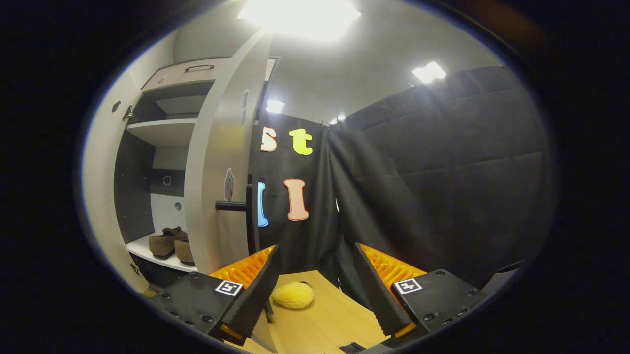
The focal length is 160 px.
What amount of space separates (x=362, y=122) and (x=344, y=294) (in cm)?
122.9

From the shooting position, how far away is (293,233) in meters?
1.015

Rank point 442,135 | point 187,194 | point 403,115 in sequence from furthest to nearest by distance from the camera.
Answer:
point 403,115 → point 442,135 → point 187,194

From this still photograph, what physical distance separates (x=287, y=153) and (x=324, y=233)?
0.739 m

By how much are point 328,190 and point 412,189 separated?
632mm

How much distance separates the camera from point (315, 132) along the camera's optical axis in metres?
1.355

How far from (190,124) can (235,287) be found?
47.1 cm

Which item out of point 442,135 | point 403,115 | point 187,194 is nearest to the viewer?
point 187,194

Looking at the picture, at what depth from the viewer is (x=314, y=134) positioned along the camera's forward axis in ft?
4.397

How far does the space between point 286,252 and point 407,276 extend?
104.7 centimetres

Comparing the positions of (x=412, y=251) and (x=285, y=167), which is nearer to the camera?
(x=412, y=251)

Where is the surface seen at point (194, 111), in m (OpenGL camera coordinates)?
(-0.525, 0.339, -0.459)

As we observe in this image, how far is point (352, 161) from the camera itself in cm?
106.3

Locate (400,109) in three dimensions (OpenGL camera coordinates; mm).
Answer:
(505, 477, -747)

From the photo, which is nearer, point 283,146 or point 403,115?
point 403,115

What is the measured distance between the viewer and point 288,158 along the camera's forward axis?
1.162 m

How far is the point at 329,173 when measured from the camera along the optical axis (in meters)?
1.229

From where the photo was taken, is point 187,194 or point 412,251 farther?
point 412,251

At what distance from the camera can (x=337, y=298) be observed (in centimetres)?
56.0

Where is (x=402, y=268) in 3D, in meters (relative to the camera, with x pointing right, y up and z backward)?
(0.064, -0.074, -0.086)

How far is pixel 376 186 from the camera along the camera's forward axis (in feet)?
2.826

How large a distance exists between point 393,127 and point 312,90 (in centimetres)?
89.4

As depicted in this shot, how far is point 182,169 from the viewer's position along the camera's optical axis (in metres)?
0.482
